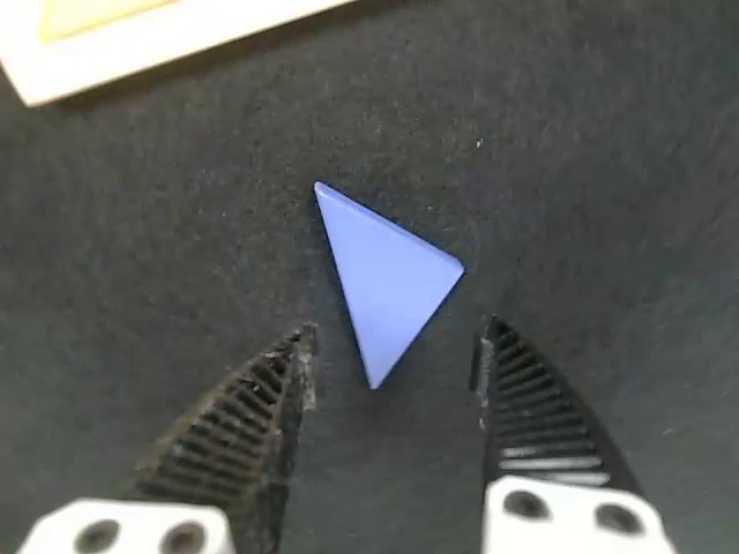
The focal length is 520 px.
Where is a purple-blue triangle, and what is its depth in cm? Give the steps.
Position in the image: (387, 281)
Edge pixels: (340, 287), (452, 255)
Span in pixels = √((452 − 340)² + (287 − 255)²) = 116 px
Physical span ≈ 3.5 cm
Depth = focal length × physical span / span in pixels = 520 × 3.5 / 116 = 15.7 cm
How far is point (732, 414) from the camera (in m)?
0.205
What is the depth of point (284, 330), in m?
0.164
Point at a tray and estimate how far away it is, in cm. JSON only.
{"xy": [151, 39], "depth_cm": 12.1}
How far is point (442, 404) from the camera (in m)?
0.184
